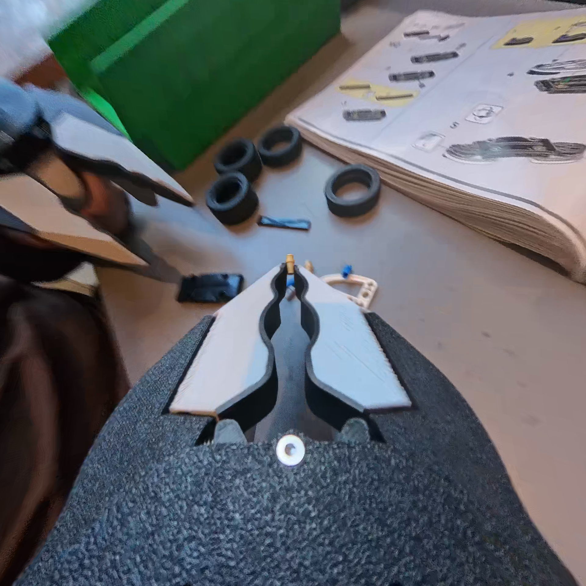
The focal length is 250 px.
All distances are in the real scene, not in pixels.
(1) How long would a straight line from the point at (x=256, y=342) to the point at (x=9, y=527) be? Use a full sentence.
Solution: The point at (x=256, y=342) and the point at (x=9, y=527) are 8.4in apart.
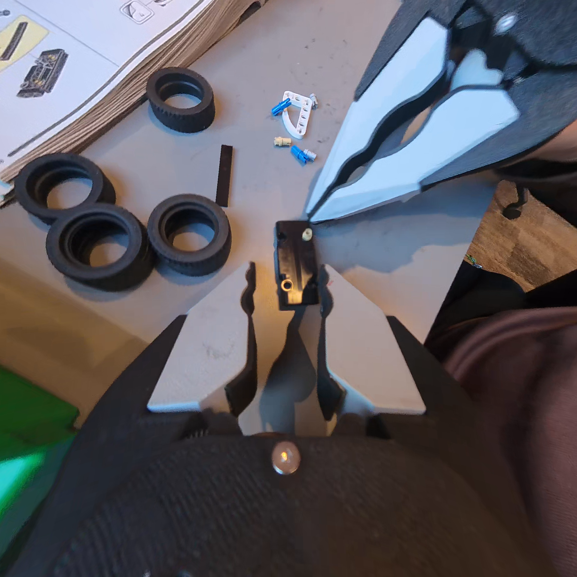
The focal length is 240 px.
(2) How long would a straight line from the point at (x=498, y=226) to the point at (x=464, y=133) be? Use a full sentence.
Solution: The point at (x=498, y=226) and the point at (x=464, y=133) are 54.8in apart.
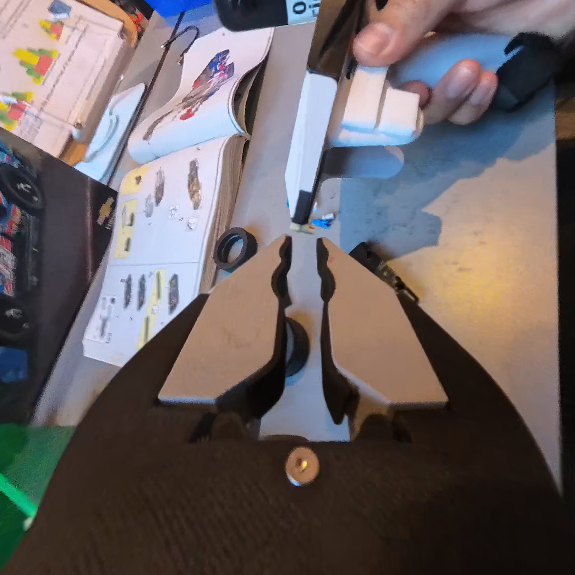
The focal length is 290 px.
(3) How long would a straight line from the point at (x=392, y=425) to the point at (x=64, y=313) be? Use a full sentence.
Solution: The point at (x=392, y=425) and the point at (x=64, y=313) are 18.2in apart.
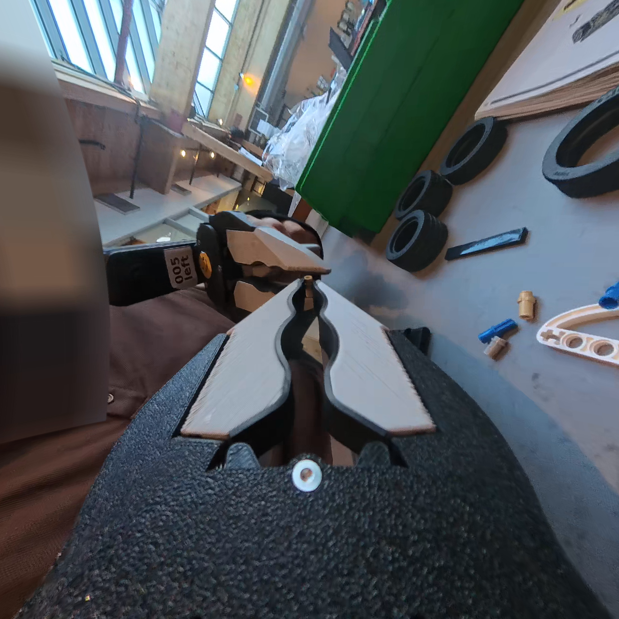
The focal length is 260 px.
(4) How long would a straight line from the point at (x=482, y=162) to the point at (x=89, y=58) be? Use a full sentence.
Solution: The point at (x=482, y=162) and the point at (x=89, y=58) are 240.5in apart.
